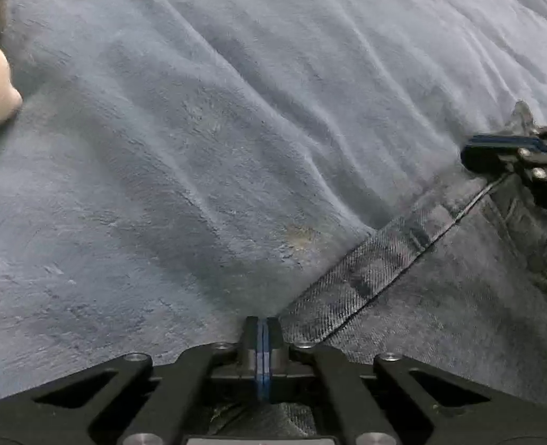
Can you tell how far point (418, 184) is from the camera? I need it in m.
0.213 meters.

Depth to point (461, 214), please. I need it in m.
0.214 meters.

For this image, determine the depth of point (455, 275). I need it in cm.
19.5 centimeters.

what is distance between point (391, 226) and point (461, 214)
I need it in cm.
5.7 centimeters.

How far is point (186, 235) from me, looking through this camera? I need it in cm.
14.7 centimeters.

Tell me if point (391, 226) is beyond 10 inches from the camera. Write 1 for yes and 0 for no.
0

